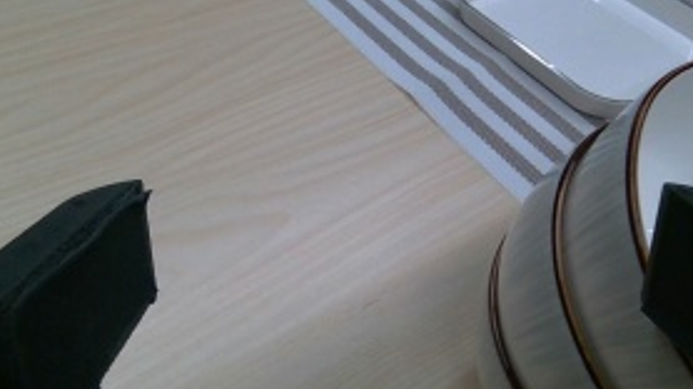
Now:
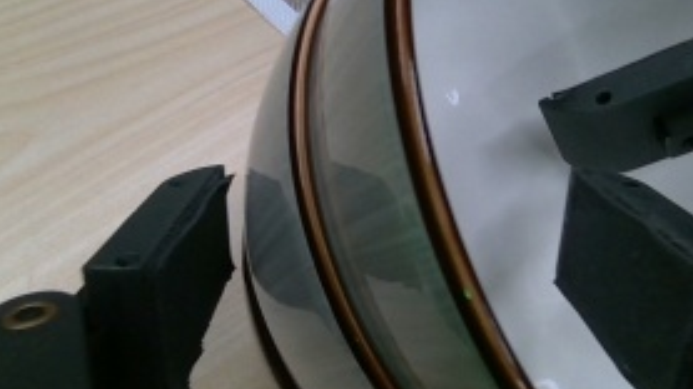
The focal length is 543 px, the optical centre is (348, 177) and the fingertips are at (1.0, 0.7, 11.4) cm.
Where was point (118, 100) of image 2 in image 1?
[344, 193]
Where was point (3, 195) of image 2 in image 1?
[274, 259]
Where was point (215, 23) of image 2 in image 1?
[408, 135]
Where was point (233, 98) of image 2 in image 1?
[425, 197]
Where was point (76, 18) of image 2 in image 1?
[309, 128]
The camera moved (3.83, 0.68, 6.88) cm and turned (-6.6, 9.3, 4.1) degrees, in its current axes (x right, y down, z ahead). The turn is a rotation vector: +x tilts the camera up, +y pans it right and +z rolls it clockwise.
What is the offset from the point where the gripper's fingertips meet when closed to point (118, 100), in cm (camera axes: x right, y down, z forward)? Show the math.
In image 1: (344, 193)
Lens distortion: small
With the camera's turn undone = (344, 193) rotated by (6.6, -9.3, -4.1) degrees = (254, 133)
Disparity in x = 254 - 118 = 136 px
Pixels from centre = 254 - 348 = -94 px
Depth = (focal length · move right - pixels from centre · move ahead) / disparity = (543 · 3.83 - (-94) · 6.88) / 136 = (2079.69 - (-646.72)) / 136 = 2726.41 / 136 = 20.0 cm
Right of the camera = (x - centre x) · depth / focal length = (118 - 348) · 20.0 / 543 = -8.5 cm
Down from the camera = (y - centre y) · depth / focal length = (100 - 177) · 20.0 / 543 = -2.8 cm
From the fingertips = (right, down, depth) - fingertips = (-8.5, -2.8, 20.0) - (1.0, 0.7, 11.4) = (-9.5, -3.5, 8.6) cm
If I closed now, would that point be between the fingertips? no
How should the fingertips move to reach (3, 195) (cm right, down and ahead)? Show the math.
In image 1: (274, 259)
Lens distortion: small
With the camera's turn undone = (274, 259) rotated by (6.6, -9.3, -4.1) degrees = (187, 206)
Disparity in x = 187 - 3 = 184 px
Pixels from centre = 187 - 348 = -161 px
Depth = (focal length · move right - pixels from centre · move ahead) / disparity = (543 · 3.83 - (-161) · 6.88) / 184 = (2079.69 - (-1107.68)) / 184 = 3187.37 / 184 = 17.3 cm
Right of the camera = (x - centre x) · depth / focal length = (3 - 348) · 17.3 / 543 = -11.0 cm
Down from the camera = (y - centre y) · depth / focal length = (195 - 177) · 17.3 / 543 = 0.6 cm
From the fingertips = (right, down, depth) - fingertips = (-11.0, 0.6, 17.3) - (1.0, 0.7, 11.4) = (-12.0, -0.1, 5.9) cm
If I closed now, would that point be between the fingertips? no
